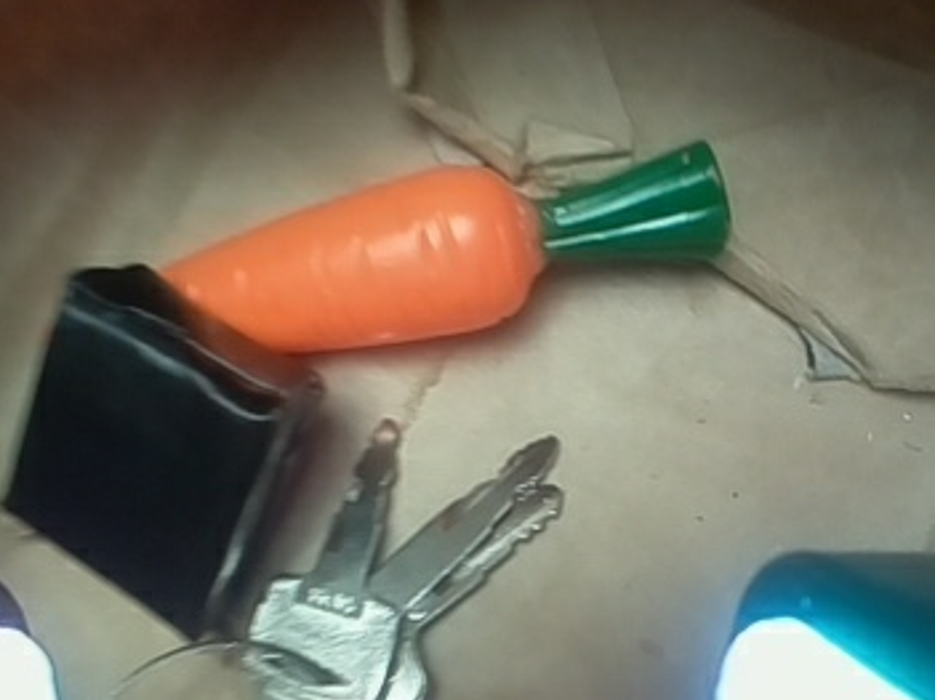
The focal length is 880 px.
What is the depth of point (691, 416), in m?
0.159
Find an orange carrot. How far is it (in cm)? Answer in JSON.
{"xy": [368, 264], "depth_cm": 15.1}
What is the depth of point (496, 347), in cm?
16.8
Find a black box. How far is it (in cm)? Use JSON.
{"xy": [147, 448], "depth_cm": 14.4}
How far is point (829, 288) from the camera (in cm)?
15.9
